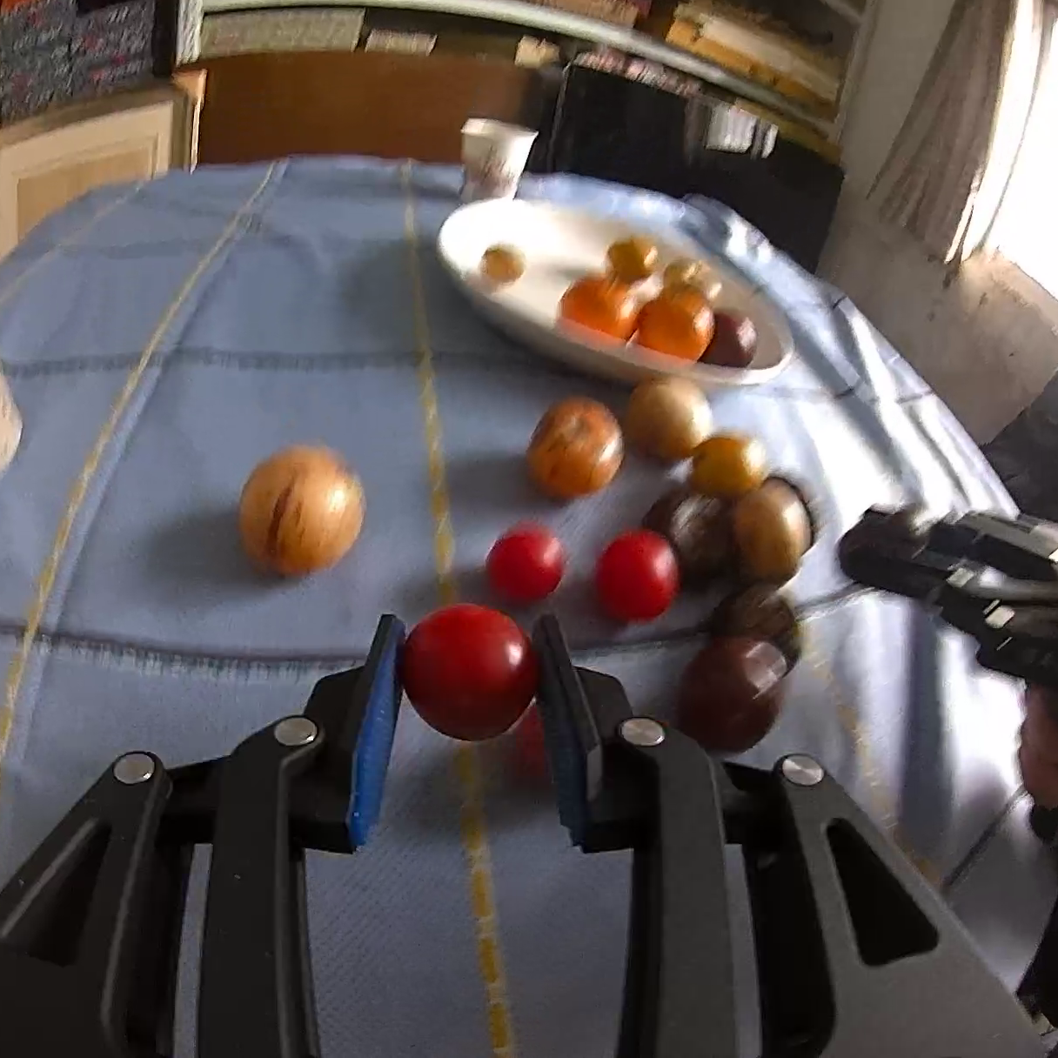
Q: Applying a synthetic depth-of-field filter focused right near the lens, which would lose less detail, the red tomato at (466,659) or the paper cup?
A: The red tomato
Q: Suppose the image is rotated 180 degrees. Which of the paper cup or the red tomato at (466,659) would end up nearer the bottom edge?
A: The paper cup
